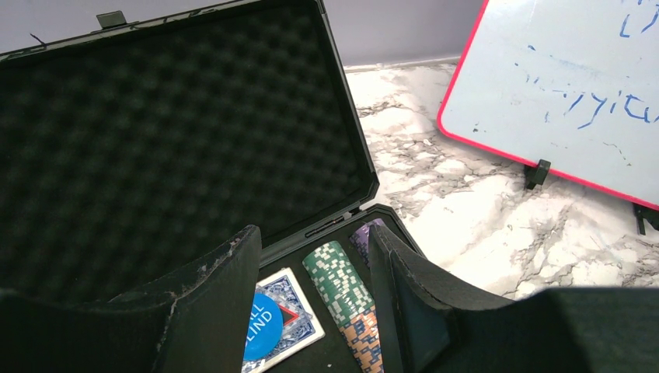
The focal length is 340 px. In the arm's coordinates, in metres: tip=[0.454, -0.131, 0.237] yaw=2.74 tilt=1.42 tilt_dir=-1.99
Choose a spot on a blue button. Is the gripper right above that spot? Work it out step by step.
Blue button: at (266, 318)
Where the gripper would land: (301, 309)
Offset right in the picture ~ -0.027 m
Offset up in the picture ~ -0.009 m
Picture right, in the arm's axes = (cos(yaw), sin(yaw)) = (cos(2.74), sin(2.74)) = (-0.920, 0.391)
Picture up, in the arm's axes = (-sin(yaw), cos(yaw)) = (-0.391, -0.920)
Move = offset right * picture right + offset up * picture up = -0.027 * (-0.920, 0.391) + (-0.009) * (-0.391, -0.920) = (0.028, -0.002) m
New position = tip + move = (0.454, -0.131) + (0.028, -0.002) = (0.482, -0.133) m
Length of the move = sqrt(0.028**2 + (-0.002)**2) = 0.028 m
Lined up (within 0.02 m)? 0.028 >= 0.02, so no
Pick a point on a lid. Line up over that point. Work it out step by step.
Lid: at (182, 136)
Where the gripper would land: (301, 309)
Offset right in the picture ~ -0.110 m
Offset up in the picture ~ 0.130 m
Picture right, in the arm's axes = (cos(yaw), sin(yaw)) = (cos(2.74), sin(2.74)) = (-0.920, 0.391)
Picture up, in the arm's axes = (-sin(yaw), cos(yaw)) = (-0.391, -0.920)
Move = offset right * picture right + offset up * picture up = -0.110 * (-0.920, 0.391) + 0.130 * (-0.391, -0.920) = (0.050, -0.163) m
New position = tip + move = (0.454, -0.131) + (0.050, -0.163) = (0.504, -0.294) m
Length of the move = sqrt(0.050**2 + (-0.163)**2) = 0.170 m
Lined up before moving (within 0.02 m)? 0.170 >= 0.02, so no
